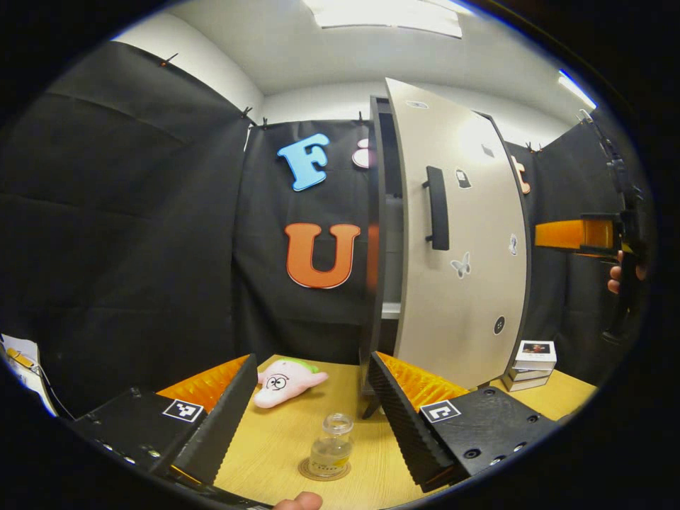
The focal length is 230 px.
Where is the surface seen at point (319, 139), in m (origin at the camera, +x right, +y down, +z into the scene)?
(-0.092, -0.686, 1.039)

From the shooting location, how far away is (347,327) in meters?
0.87

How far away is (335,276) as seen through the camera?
909 mm

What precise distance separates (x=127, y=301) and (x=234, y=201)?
685mm

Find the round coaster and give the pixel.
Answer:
(309, 469)

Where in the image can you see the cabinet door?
[460, 241]

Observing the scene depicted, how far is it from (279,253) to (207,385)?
2.919 feet

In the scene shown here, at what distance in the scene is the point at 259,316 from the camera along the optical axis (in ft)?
3.12

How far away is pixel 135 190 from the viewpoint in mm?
522

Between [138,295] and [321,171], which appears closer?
[138,295]

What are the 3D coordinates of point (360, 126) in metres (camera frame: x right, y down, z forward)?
(0.130, -0.790, 1.048)

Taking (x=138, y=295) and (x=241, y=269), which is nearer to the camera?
(x=138, y=295)

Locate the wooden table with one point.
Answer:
(273, 453)

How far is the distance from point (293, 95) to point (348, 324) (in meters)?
2.23

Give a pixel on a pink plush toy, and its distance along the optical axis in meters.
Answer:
(287, 380), 0.498 meters

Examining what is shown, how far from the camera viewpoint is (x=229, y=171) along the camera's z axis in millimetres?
908

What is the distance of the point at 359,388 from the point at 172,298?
759 millimetres

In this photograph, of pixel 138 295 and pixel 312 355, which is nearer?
pixel 138 295

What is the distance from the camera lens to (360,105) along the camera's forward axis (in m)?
1.49

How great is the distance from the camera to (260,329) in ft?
3.07

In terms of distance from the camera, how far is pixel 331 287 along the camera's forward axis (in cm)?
90.7
